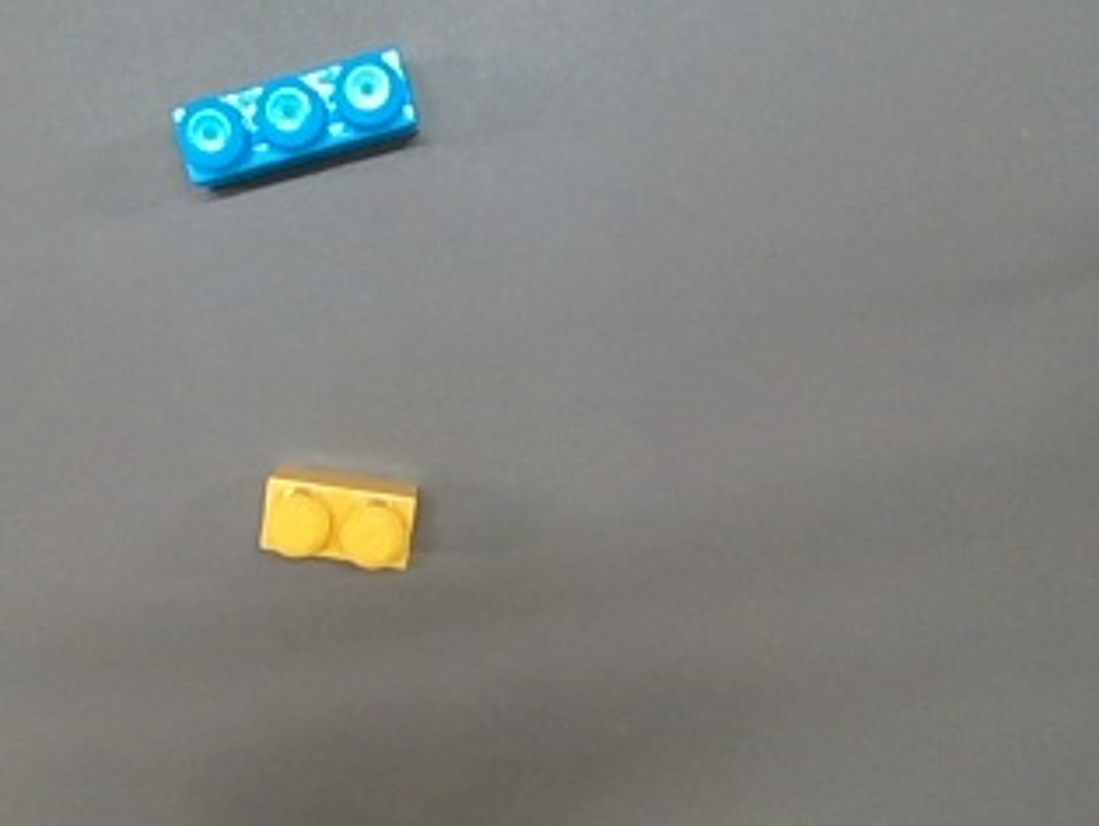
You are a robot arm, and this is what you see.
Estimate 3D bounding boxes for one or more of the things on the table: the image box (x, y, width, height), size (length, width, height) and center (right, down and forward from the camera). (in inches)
yellow toy brick: [259, 469, 157, 101], [2.5, 1.3, 1.9], [-3.5, 1.7, 22.5] in

